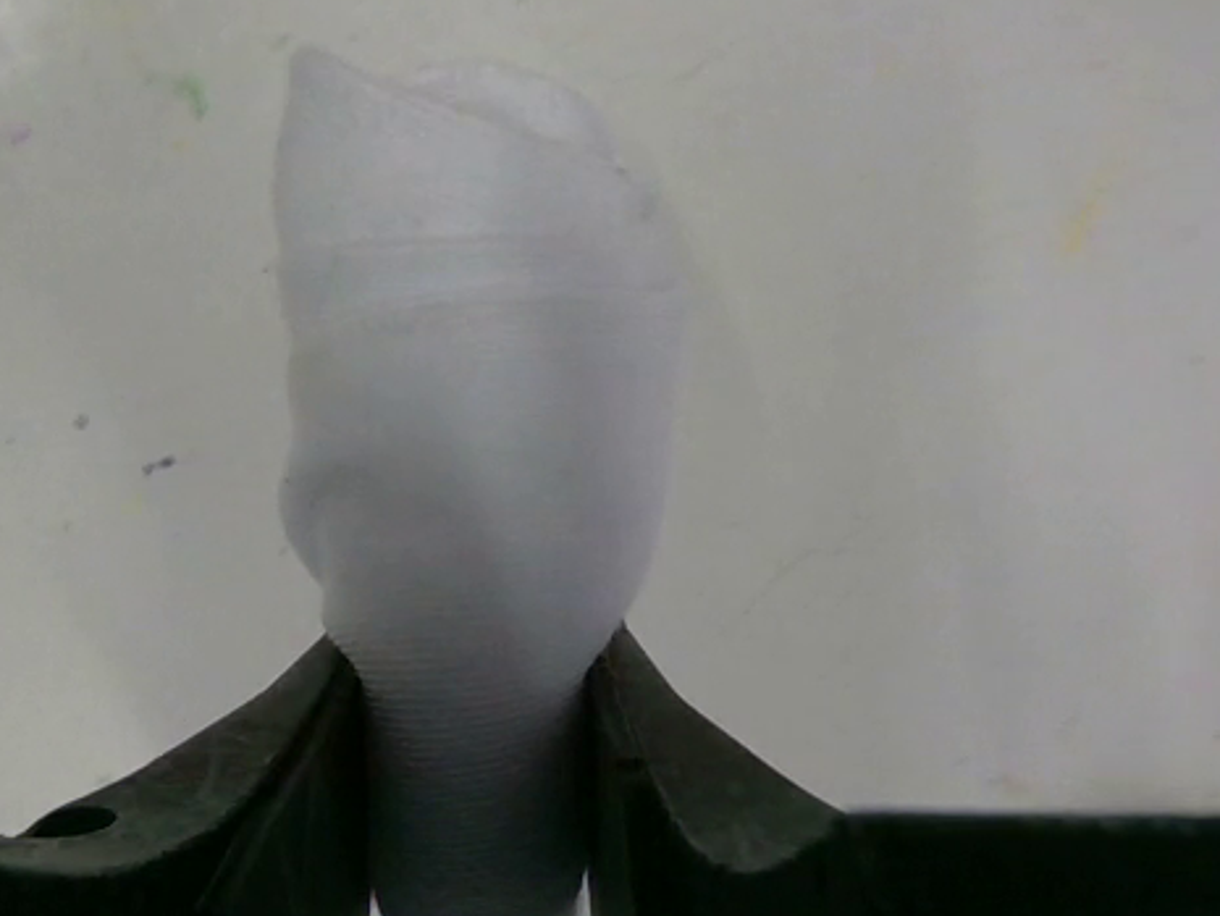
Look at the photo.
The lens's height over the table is 195 millimetres.
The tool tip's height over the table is 65 millimetres.
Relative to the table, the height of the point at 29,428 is 0 millimetres.
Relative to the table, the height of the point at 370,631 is 95 millimetres.
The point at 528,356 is 92 millimetres above the table.
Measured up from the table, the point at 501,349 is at 92 millimetres.
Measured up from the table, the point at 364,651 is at 95 millimetres.
